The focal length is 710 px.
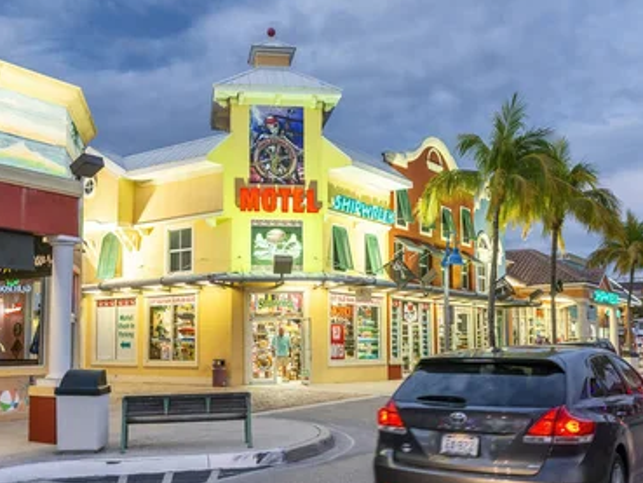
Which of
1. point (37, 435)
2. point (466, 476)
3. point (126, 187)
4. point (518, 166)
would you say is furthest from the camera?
point (126, 187)

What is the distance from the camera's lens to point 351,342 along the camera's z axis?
2588cm

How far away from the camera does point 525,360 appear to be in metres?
5.93

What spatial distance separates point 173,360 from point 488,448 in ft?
69.6

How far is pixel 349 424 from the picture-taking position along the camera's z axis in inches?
574

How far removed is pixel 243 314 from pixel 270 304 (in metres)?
1.03

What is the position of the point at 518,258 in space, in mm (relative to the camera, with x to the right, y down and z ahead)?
(13126, 1195, 48128)

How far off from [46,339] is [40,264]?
2.35 m

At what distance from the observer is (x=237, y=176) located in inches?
954

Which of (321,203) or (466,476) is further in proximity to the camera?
(321,203)

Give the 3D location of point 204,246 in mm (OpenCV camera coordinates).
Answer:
(-4102, 190, 24926)

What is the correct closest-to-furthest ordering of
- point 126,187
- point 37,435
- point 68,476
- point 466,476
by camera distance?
point 466,476 < point 68,476 < point 37,435 < point 126,187

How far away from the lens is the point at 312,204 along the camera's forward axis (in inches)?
958

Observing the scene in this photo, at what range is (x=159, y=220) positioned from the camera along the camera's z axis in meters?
26.1

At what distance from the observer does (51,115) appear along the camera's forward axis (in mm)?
14562

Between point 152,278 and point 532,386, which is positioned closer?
point 532,386

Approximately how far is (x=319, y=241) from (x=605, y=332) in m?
38.3

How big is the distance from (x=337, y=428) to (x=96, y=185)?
1635 centimetres

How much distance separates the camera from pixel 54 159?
14470 millimetres

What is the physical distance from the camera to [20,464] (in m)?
9.07

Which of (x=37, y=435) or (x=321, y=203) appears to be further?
(x=321, y=203)

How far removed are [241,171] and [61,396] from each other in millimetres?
15044

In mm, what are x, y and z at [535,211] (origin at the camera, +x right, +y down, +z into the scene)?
(6890, -936, 23311)
